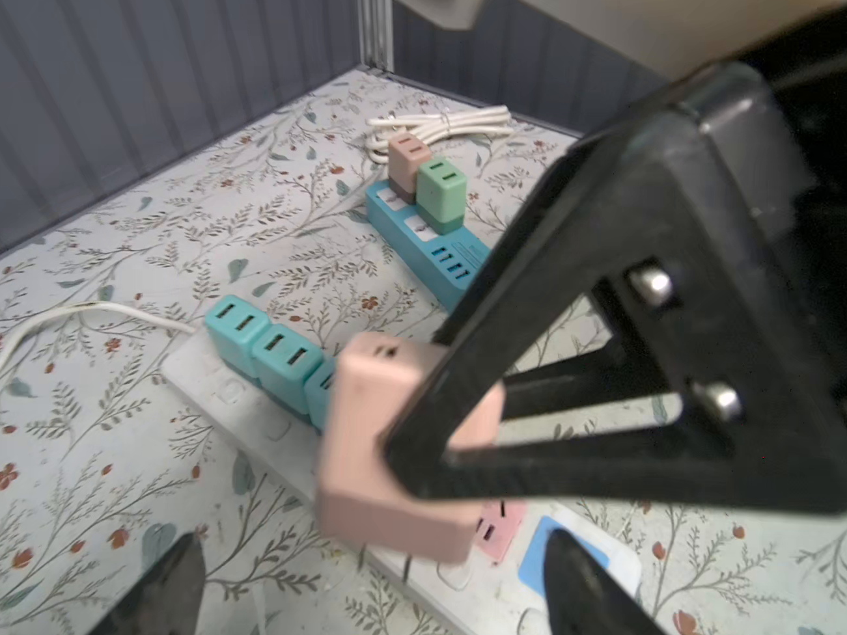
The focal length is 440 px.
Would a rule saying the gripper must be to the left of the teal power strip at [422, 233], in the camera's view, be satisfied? yes
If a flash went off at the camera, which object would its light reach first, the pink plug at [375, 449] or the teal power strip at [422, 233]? the pink plug
